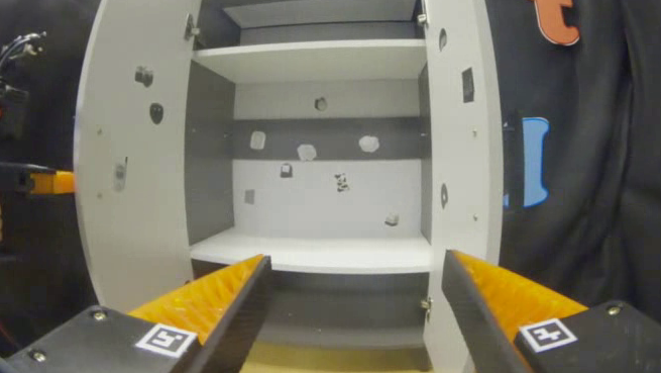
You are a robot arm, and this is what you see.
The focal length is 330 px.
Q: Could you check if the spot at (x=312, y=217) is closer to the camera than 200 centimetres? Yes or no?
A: Yes.
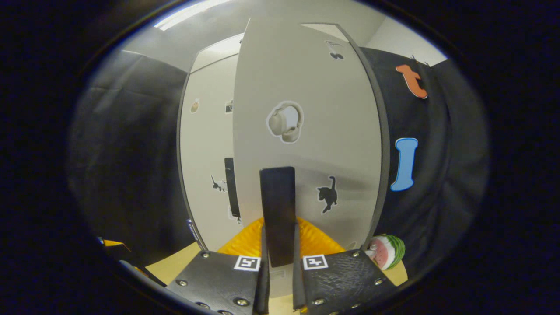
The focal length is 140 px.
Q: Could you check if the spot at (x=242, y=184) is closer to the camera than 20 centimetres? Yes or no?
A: Yes.
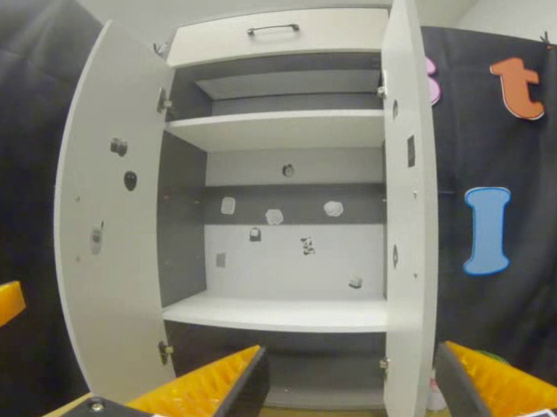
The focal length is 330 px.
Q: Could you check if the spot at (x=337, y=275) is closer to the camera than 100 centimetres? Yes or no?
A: Yes.
